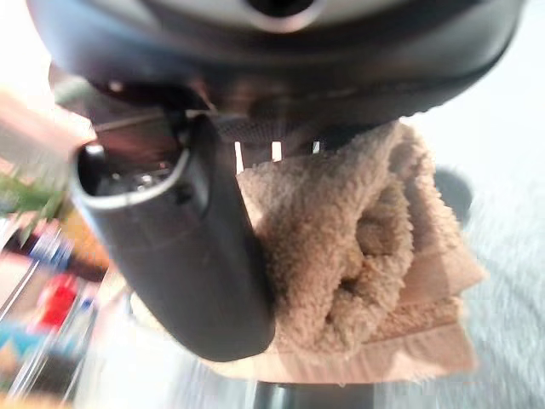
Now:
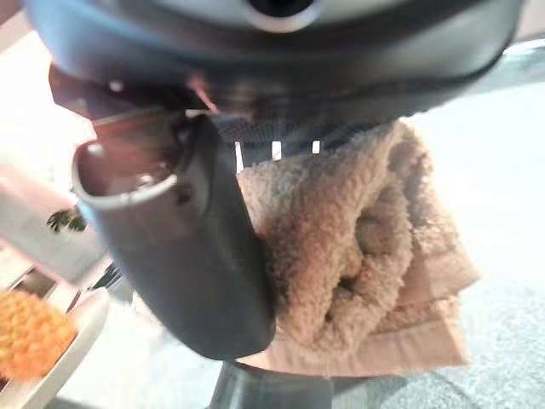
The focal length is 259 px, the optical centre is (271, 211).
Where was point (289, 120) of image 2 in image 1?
on the gripper
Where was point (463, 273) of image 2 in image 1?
moved
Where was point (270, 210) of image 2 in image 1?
moved
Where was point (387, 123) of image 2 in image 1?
on the gripper
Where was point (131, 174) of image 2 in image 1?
moved
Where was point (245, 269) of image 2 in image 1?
on the gripper
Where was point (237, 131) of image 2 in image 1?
on the gripper
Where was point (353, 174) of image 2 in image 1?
moved
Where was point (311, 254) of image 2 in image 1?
moved
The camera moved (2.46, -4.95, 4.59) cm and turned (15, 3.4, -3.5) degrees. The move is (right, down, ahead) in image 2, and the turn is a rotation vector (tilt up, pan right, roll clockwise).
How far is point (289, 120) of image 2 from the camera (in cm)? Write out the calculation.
In image 1: it moves with the camera, so can't triangulate
Estimated depth ~ 6.4 cm
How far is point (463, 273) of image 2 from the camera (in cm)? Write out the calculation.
In image 1: it moved, so can't triangulate
Estimated depth ~ 10.0 cm
